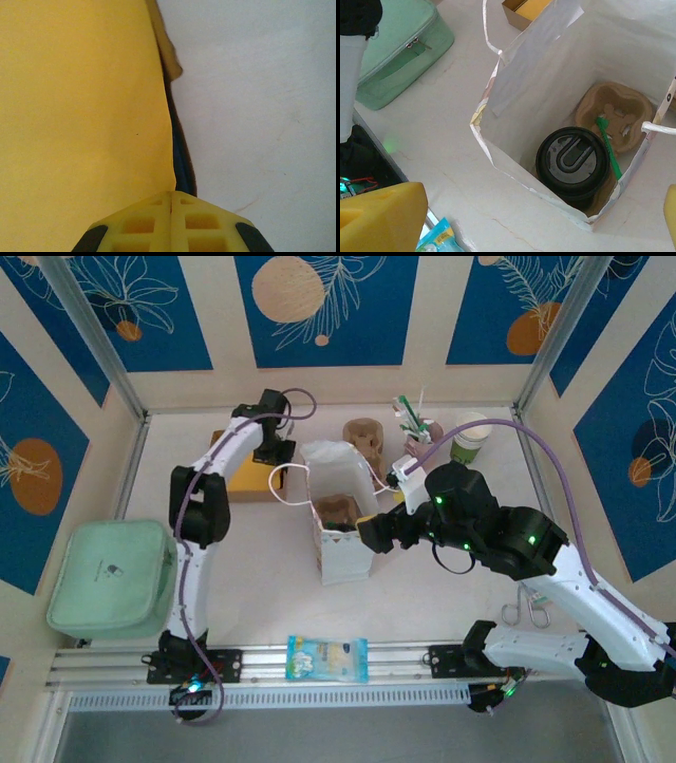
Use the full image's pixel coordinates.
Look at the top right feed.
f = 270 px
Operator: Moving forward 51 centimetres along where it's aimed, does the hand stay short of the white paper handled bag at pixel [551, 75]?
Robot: No
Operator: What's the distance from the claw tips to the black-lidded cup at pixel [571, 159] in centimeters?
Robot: 22.1 centimetres
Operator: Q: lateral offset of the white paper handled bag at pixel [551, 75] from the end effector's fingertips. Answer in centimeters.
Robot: Right 0.7 centimetres
